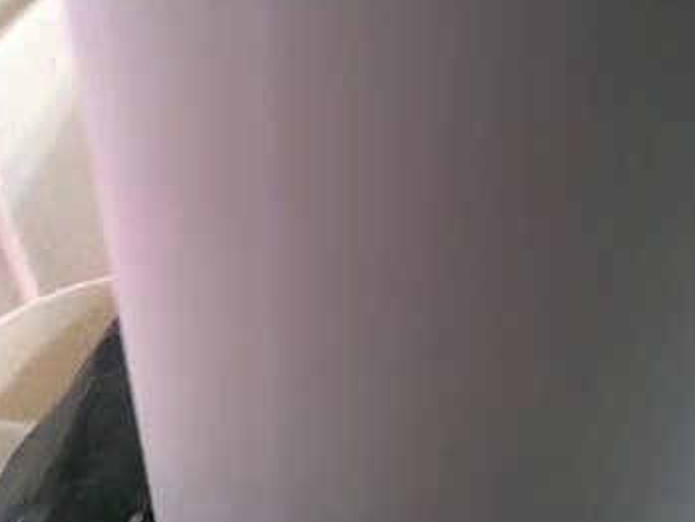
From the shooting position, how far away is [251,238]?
5.0 centimetres

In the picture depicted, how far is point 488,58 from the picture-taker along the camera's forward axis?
4.1 centimetres

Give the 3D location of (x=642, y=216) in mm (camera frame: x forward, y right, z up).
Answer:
(46, 16, 3)

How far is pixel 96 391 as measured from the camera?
0.07 m

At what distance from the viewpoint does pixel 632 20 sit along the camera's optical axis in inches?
1.57

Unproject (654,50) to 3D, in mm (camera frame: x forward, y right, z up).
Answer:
(41, 15, 11)

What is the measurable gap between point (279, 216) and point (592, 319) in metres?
0.02

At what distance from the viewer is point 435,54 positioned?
41mm

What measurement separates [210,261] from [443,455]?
0.066 feet

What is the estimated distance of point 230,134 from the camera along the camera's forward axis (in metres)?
0.05

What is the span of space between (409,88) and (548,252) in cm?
1.3

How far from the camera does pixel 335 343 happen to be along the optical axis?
2.05 inches

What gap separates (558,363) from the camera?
5.1 cm

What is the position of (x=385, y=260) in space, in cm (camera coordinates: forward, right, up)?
(4.8, 0.2, 0.0)

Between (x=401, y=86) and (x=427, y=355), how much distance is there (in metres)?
0.02

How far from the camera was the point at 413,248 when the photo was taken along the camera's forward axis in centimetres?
4.7
